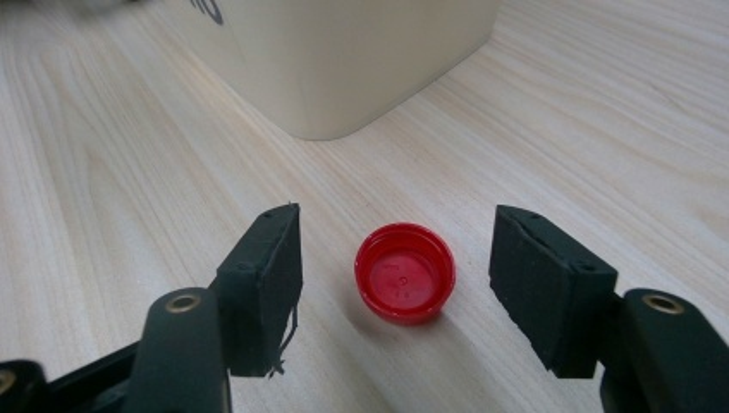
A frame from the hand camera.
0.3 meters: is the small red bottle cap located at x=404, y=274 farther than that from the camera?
No.
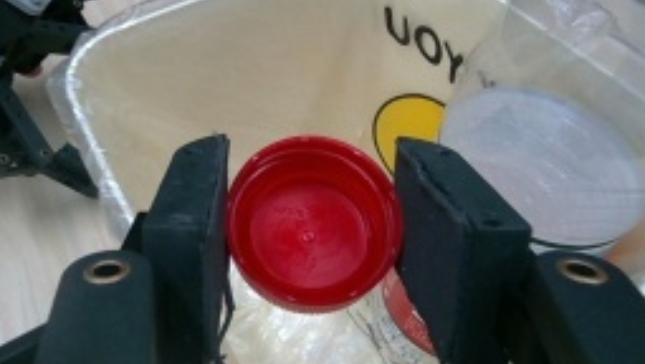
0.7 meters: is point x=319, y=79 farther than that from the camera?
No.
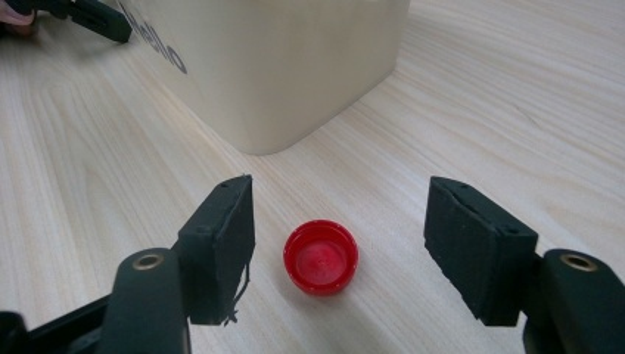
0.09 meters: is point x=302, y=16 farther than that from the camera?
Yes.
